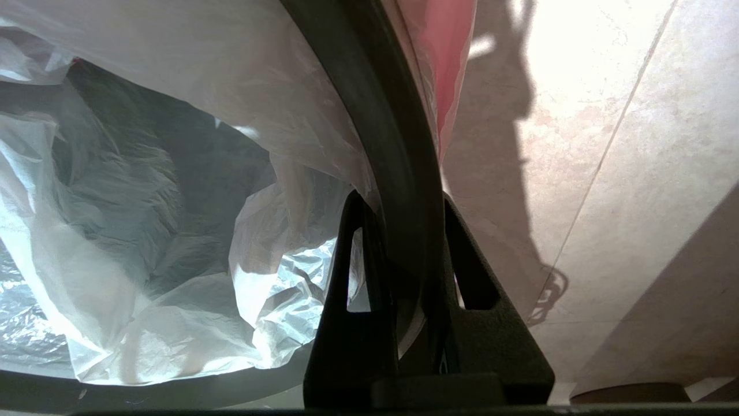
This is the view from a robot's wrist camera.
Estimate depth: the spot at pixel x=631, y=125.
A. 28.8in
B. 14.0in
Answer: B
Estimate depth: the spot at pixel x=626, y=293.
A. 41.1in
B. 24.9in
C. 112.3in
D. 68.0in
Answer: B
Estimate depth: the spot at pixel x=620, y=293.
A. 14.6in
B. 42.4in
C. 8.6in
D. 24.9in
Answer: D
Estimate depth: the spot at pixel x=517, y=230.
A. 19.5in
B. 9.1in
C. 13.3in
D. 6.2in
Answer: A
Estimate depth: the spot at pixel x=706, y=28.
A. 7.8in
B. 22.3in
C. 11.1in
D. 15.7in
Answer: C
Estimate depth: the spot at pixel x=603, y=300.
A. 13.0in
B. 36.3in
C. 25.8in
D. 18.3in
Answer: C
